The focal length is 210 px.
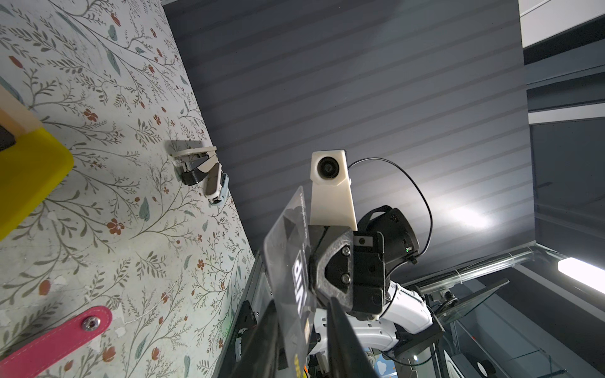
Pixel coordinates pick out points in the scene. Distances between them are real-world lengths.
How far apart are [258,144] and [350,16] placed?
0.42 meters

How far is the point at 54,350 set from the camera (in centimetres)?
15.0

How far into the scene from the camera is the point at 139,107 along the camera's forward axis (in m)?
0.33

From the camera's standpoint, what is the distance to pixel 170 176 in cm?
35.9

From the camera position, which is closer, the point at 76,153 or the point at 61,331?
the point at 61,331

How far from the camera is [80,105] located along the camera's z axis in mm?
236

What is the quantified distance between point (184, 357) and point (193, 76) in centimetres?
61.3

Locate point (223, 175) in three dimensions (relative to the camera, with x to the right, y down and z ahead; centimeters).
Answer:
(-19.7, -3.3, 53.5)

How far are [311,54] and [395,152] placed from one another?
0.37 metres

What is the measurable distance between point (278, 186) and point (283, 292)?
0.58m

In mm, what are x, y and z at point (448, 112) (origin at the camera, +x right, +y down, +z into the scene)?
(438, -214, 633)

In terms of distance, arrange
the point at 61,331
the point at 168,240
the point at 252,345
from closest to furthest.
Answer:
the point at 252,345 → the point at 61,331 → the point at 168,240

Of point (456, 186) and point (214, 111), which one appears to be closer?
point (214, 111)

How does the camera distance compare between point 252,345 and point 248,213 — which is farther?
point 248,213

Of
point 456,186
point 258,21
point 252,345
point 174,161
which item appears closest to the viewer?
point 252,345

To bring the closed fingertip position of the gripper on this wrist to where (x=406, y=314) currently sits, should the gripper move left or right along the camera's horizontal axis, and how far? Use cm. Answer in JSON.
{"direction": "right", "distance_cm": 18.0}

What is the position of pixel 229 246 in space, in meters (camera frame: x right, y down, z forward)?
(-0.171, 0.128, 0.505)

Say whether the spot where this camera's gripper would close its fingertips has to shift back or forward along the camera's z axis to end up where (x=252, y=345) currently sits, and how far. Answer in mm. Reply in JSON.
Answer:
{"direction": "back", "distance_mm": 27}

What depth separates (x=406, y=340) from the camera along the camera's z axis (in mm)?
418

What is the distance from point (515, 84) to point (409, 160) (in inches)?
14.29

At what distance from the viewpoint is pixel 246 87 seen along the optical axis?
606mm

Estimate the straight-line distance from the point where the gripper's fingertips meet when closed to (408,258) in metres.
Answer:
0.20

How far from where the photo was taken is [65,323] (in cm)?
15.4

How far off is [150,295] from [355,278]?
0.800 feet

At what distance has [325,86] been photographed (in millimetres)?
611

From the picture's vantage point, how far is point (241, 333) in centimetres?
40.9

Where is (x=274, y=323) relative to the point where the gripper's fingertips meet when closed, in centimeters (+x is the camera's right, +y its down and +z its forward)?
(-1.0, -0.4, -1.6)
